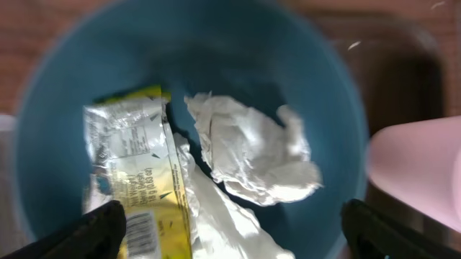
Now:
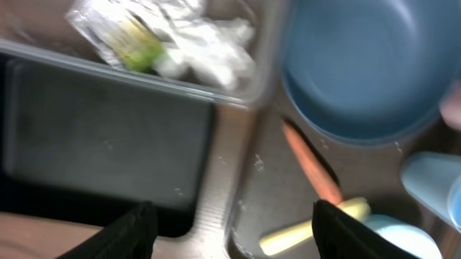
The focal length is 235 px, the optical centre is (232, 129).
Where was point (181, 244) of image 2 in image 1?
out of view
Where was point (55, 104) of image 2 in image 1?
out of view
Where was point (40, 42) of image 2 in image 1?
out of view
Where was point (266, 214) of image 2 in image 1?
out of view
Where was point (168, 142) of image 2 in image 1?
out of view
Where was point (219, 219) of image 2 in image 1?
out of view
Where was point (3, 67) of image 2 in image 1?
out of view
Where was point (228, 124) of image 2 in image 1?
out of view
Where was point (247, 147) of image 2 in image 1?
out of view
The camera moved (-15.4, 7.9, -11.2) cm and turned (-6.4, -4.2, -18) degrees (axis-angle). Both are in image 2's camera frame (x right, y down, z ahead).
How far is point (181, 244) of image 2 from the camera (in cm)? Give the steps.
Same point in image 1: out of view, so can't triangulate
Depth by eye ~ 32.7 cm
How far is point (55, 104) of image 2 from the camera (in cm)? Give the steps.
Same point in image 1: out of view, so can't triangulate
Depth by eye ~ 29.1 cm
